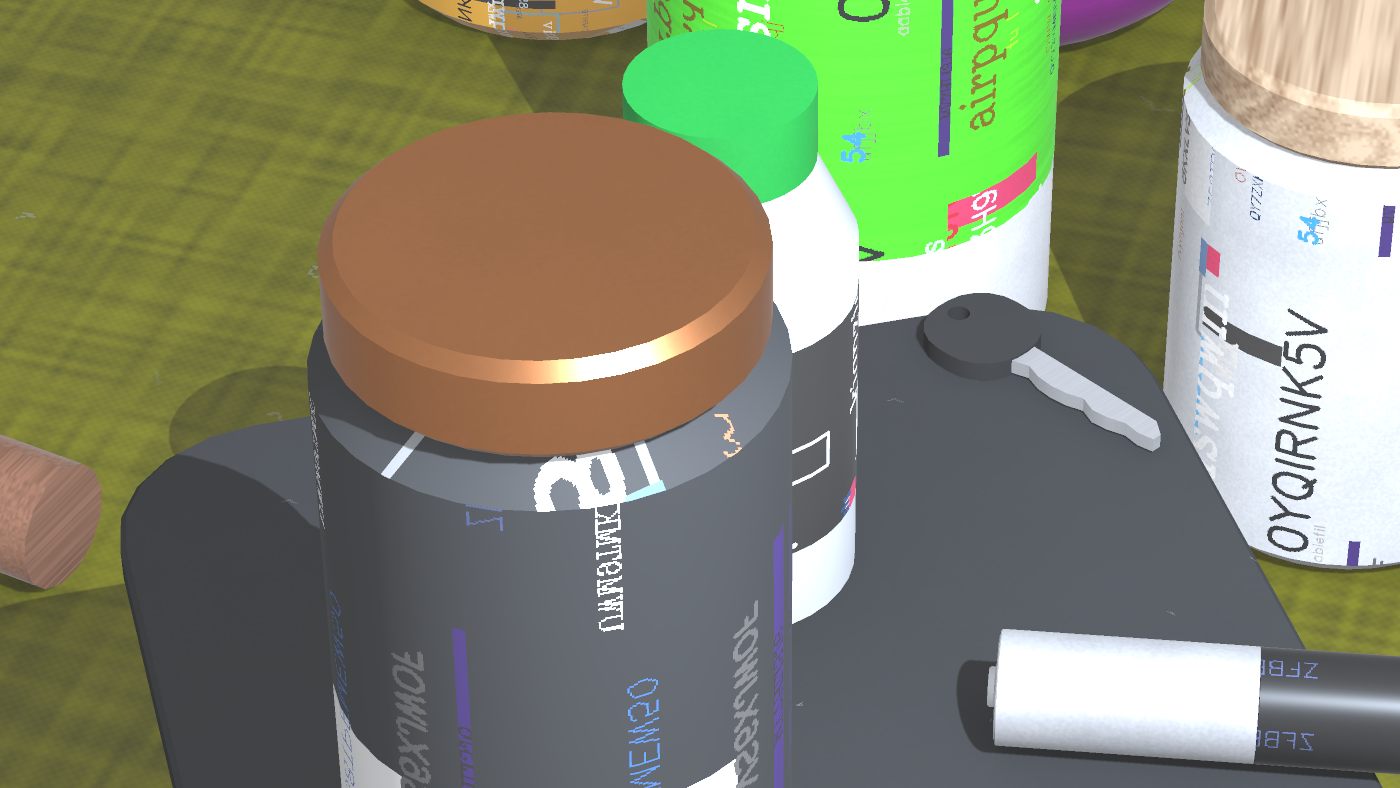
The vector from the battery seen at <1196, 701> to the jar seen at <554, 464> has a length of 17 cm.
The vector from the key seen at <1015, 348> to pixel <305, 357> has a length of 24 cm.
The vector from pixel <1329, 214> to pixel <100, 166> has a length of 32 cm.
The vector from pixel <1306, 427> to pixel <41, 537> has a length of 26 cm.
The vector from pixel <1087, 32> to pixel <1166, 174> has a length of 4 cm.
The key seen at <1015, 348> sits 77 cm from the camera.
